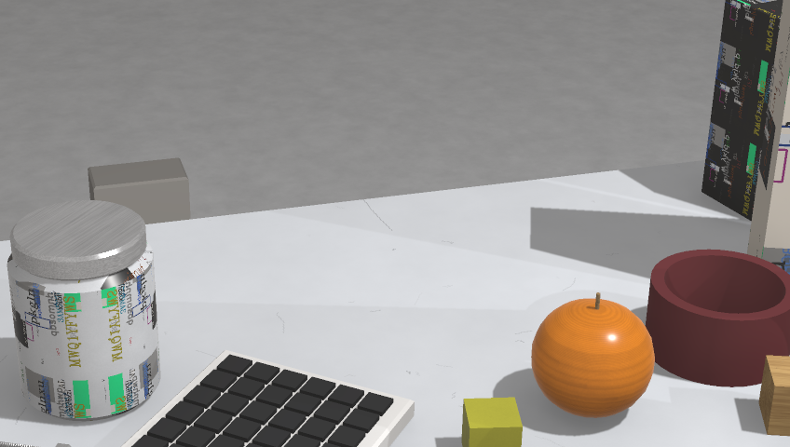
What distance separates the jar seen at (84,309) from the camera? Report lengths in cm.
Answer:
83
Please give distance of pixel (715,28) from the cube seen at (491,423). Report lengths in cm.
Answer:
327
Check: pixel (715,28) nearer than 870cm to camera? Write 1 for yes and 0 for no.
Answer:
1
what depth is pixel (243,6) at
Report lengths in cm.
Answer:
402
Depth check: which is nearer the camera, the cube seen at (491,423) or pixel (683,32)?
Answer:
cube seen at (491,423)
